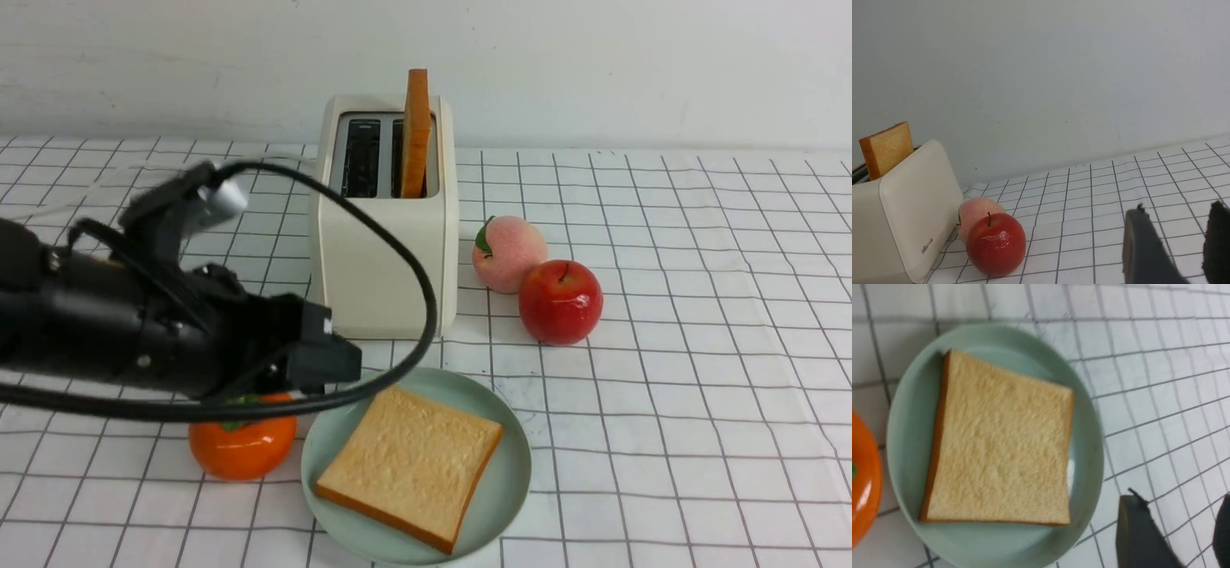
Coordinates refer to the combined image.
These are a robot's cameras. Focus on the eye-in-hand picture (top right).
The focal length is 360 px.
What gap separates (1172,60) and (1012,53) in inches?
12.44

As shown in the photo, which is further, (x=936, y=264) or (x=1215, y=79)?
(x=1215, y=79)

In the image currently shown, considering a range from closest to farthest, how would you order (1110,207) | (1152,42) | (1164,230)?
(1164,230) → (1110,207) → (1152,42)

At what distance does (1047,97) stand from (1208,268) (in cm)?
66.8

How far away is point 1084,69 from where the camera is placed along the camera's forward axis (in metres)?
0.733

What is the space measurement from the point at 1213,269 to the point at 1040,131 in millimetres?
690

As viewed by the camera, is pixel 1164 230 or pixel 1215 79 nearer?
pixel 1164 230

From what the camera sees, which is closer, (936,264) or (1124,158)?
(936,264)

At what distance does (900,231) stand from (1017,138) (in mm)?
388

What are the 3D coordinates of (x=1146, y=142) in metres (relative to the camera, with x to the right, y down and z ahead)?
(0.226, 0.001, 0.772)

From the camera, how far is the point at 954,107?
0.793m

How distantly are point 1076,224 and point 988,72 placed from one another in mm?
378

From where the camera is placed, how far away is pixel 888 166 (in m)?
0.503

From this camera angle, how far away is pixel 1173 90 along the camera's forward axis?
0.730 meters

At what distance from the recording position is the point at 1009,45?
0.733m

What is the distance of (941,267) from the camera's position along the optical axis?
526 millimetres

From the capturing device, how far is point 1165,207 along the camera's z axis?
542mm

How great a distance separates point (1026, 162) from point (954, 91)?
0.223 m

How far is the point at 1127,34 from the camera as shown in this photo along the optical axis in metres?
0.701

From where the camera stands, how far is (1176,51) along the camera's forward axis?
70.3 centimetres

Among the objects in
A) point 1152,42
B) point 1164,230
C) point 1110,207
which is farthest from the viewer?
point 1152,42

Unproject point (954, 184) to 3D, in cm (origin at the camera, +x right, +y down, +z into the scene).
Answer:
(-16.4, 8.0, 67.4)

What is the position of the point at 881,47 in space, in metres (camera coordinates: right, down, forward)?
(-0.337, -0.200, 0.763)
